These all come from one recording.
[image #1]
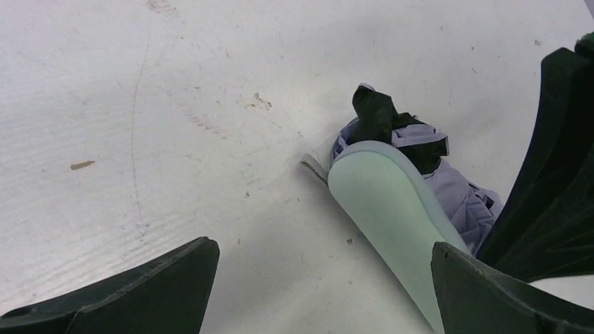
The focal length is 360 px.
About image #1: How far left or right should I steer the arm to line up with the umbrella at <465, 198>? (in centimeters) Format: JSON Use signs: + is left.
{"left_cm": -9.5}
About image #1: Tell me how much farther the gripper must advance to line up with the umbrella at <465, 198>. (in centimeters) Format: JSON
{"estimate_cm": 8.5}
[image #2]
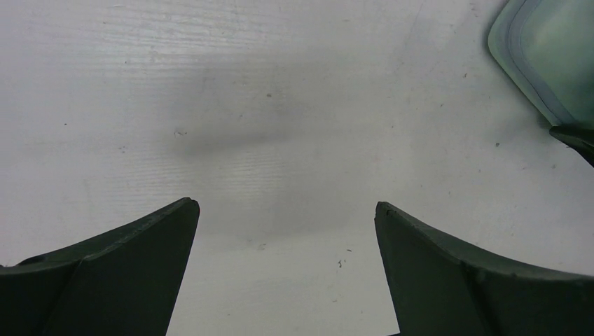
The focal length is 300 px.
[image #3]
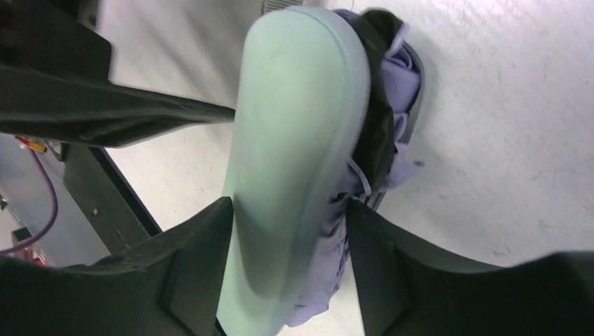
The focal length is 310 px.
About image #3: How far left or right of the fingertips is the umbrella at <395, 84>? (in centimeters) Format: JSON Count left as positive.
{"left_cm": -4.4}
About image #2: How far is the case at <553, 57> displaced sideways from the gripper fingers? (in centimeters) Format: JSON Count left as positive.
{"left_cm": -24.2}
